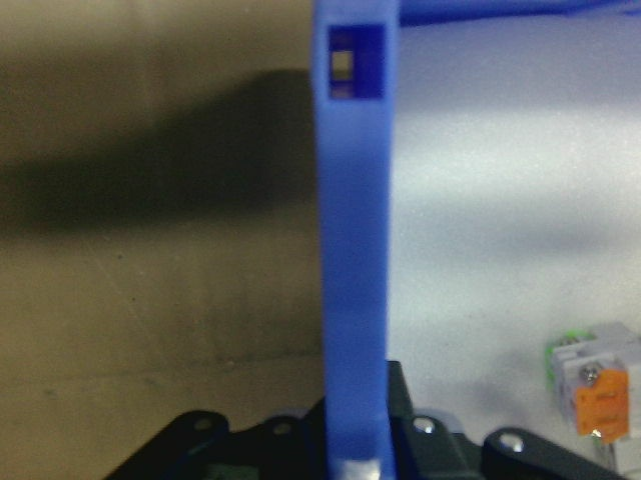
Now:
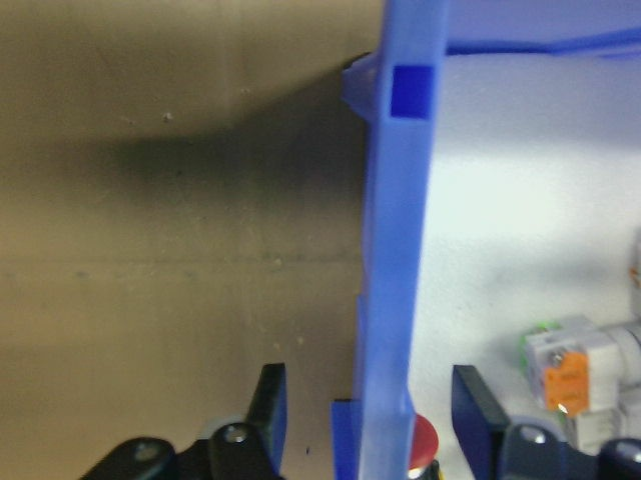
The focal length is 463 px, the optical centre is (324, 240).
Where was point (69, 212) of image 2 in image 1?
[38, 340]
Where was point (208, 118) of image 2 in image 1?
[158, 253]
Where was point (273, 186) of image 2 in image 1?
[222, 302]
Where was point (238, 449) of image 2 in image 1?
on the gripper
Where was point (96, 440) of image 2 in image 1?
out of view
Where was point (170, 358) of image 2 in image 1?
hidden
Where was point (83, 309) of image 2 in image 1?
[59, 419]
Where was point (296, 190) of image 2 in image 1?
[242, 304]
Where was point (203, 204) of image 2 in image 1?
[160, 323]
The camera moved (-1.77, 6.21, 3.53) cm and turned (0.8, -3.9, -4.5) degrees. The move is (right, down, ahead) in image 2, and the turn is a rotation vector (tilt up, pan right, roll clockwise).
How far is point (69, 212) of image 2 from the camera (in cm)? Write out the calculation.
In image 1: (38, 340)
Lens distortion: small
Without the rotation = (38, 340) rotated by (-0.8, 3.9, 4.5) degrees = (72, 322)
Parallax in y = 322 − 212 = 110 px
Pixels from centre = 322 − 240 = 82 px
Depth = (focal length × move down − pixels from centre × move ahead) / parallax = (463 × 6.21 − 82 × 3.53) / 110 = (2875.23 − 289.46) / 110 = 2585.77 / 110 = 23.5 cm
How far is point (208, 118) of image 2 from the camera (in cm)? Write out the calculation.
In image 1: (158, 253)
Lens distortion: small
Without the rotation = (158, 253) rotated by (-0.8, 3.9, 4.5) degrees = (192, 248)
Parallax in y = 248 − 118 = 130 px
Pixels from centre = 248 − 240 = 8 px
Depth = (focal length × move down − pixels from centre × move ahead) / parallax = (463 × 6.21 − 8 × 3.53) / 130 = (2875.23 − 28.24) / 130 = 2846.99 / 130 = 21.9 cm
